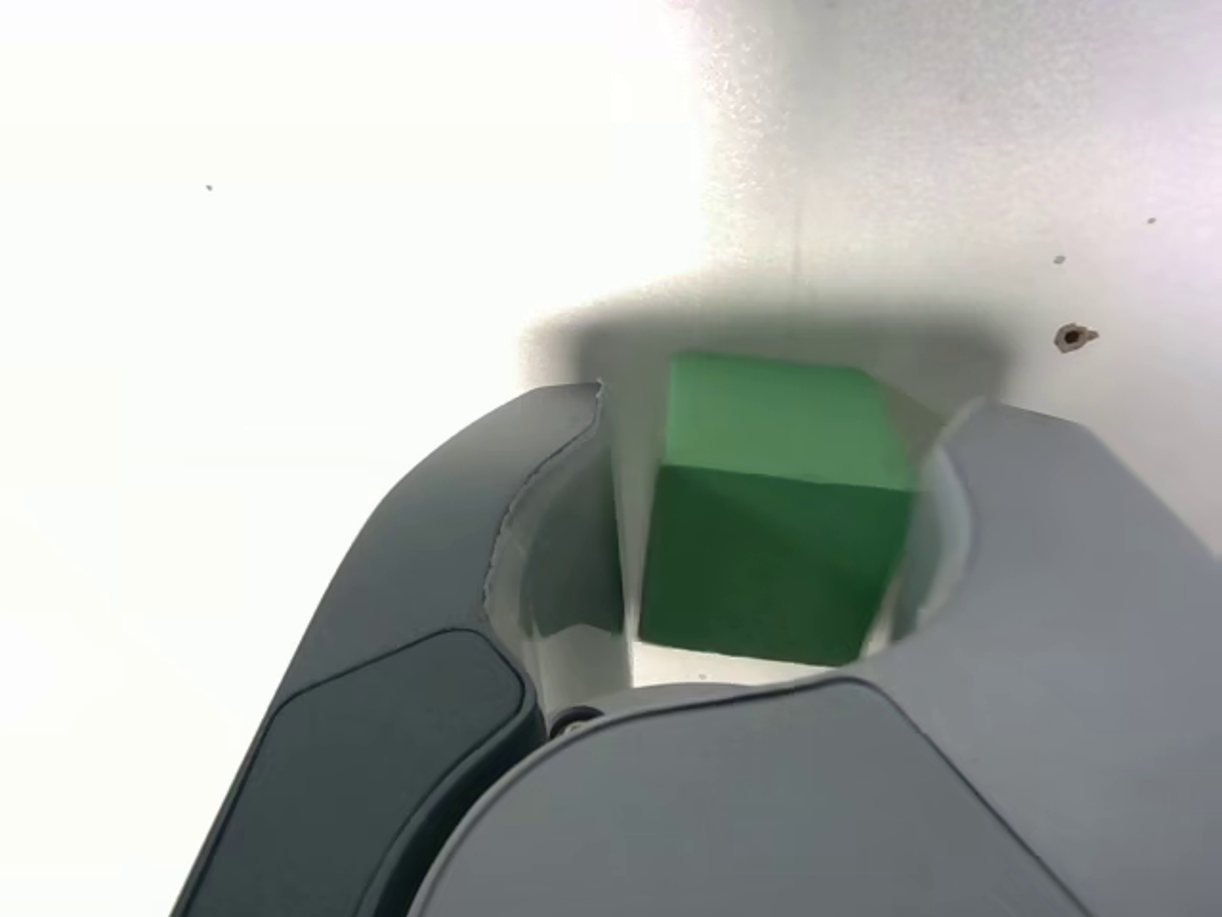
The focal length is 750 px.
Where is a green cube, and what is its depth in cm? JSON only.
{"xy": [783, 495], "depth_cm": 10.5}
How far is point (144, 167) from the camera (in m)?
0.134
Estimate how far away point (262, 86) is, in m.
0.123
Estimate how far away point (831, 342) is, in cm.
13.8
